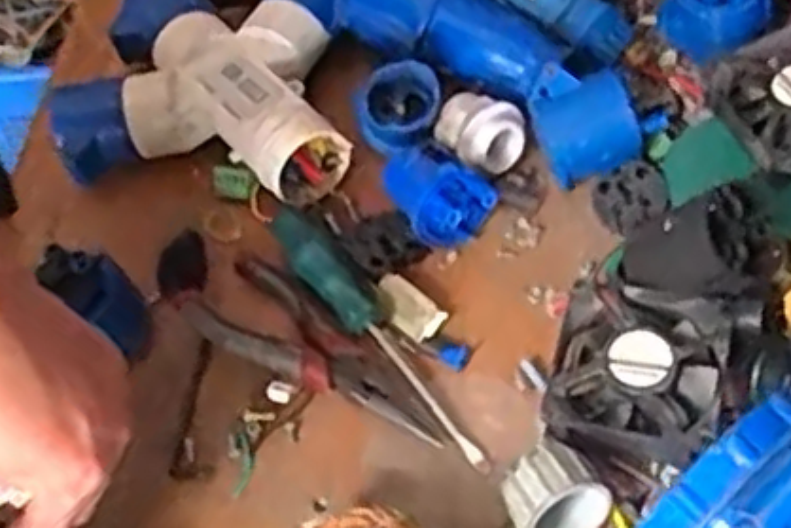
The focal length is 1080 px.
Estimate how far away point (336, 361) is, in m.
0.532
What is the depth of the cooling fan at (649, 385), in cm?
51.3
